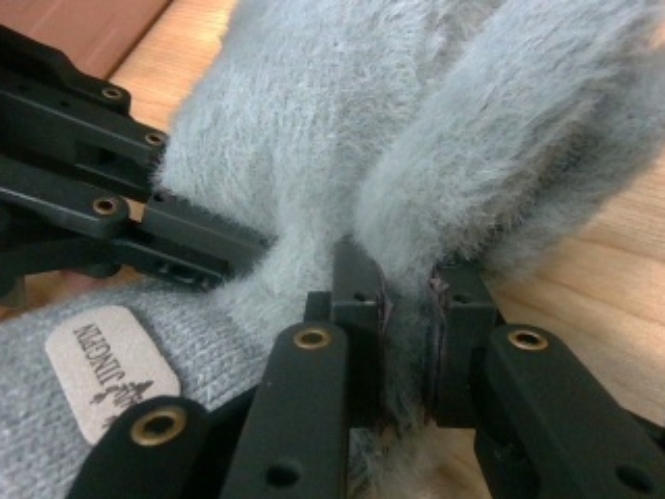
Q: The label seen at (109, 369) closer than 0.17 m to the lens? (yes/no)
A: Yes.
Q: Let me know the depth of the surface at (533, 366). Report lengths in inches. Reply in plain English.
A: The surface at (533, 366) sits 2.4 in from the camera.
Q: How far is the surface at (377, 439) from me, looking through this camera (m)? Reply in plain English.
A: The camera sees the surface at (377, 439) at a depth of 0.086 m.
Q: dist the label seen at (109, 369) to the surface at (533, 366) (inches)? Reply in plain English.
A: The distance of the label seen at (109, 369) from the surface at (533, 366) is about 2.9 in.
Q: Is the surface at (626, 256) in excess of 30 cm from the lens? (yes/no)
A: No.
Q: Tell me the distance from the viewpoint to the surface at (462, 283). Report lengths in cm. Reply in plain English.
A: From where the picture was taken, the surface at (462, 283) is about 8.1 cm away.
